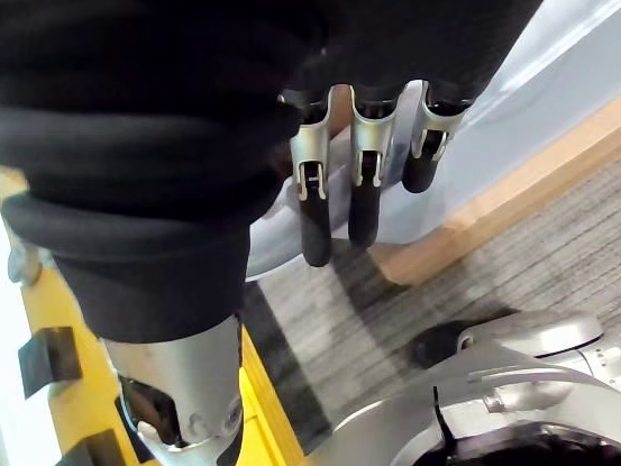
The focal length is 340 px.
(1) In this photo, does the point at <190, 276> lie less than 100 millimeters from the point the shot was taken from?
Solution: Yes
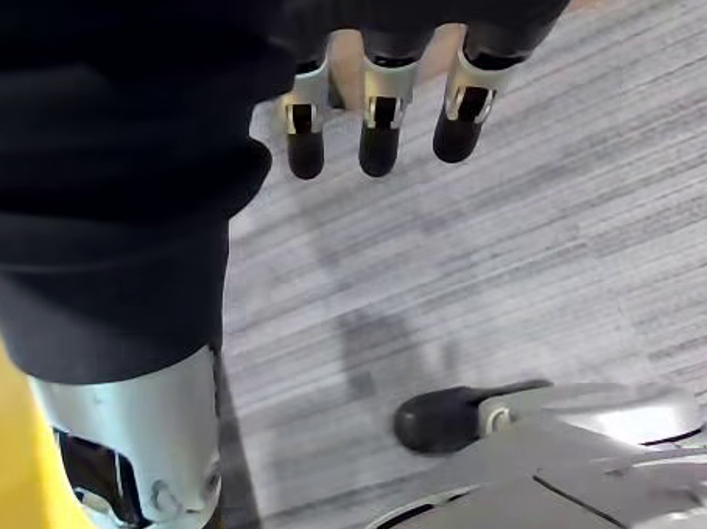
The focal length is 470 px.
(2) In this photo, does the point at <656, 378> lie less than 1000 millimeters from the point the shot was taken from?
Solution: Yes
